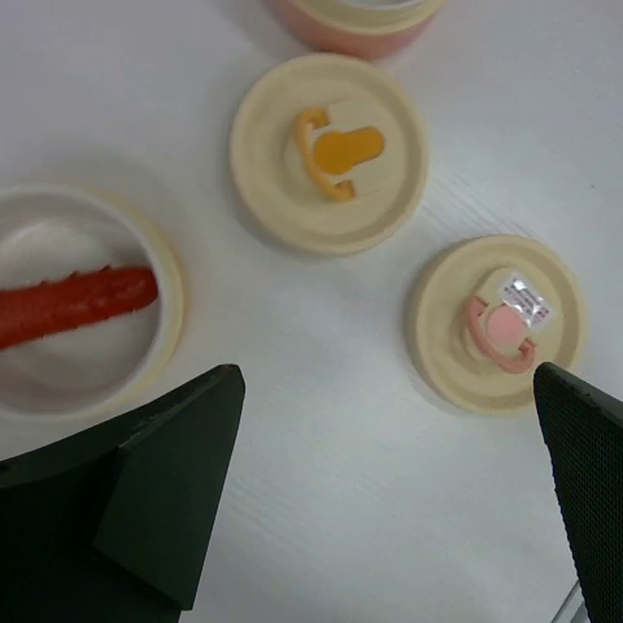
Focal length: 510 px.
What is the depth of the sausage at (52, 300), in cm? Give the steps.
Physical span ≈ 2.6 cm
Edges: (47, 281), (62, 332)
Span in the image = √((62 - 47)² + (332 - 281)²) = 53 px
Depth = focal length × physical span / span in the image = 510 × 2.6 / 53 = 25.0 cm
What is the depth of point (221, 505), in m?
0.304
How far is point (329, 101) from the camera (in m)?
0.293
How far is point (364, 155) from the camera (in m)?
0.295
